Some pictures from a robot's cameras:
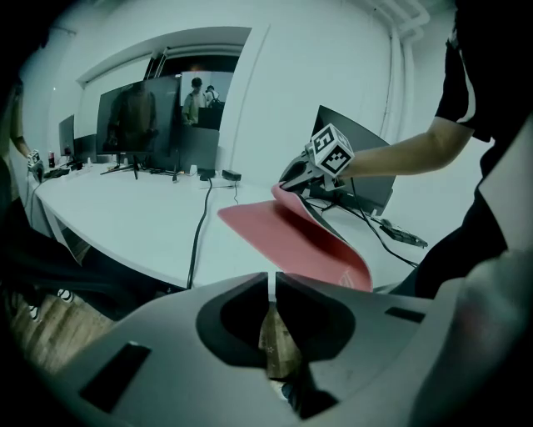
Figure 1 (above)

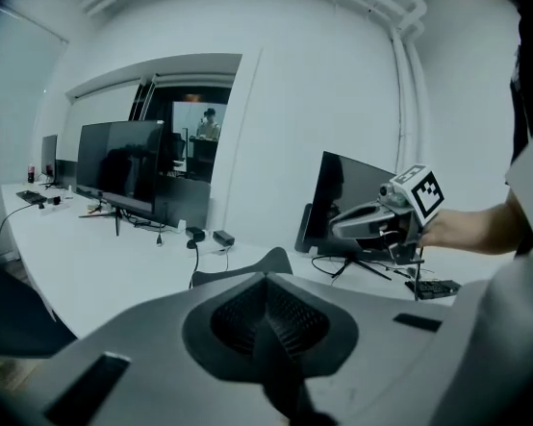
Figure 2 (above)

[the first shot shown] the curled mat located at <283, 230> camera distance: 0.333 m
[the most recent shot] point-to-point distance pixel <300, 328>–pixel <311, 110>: 0.877 m
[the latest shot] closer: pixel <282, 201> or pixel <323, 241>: pixel <323, 241>
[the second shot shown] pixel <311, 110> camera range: 0.659 m
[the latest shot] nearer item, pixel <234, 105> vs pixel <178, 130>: pixel <234, 105>
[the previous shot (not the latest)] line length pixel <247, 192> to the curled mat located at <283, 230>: 0.305 m
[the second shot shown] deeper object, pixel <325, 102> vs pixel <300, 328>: pixel <325, 102>
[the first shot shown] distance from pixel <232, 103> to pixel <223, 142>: 0.231 m
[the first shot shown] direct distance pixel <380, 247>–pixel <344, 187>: 0.345 m
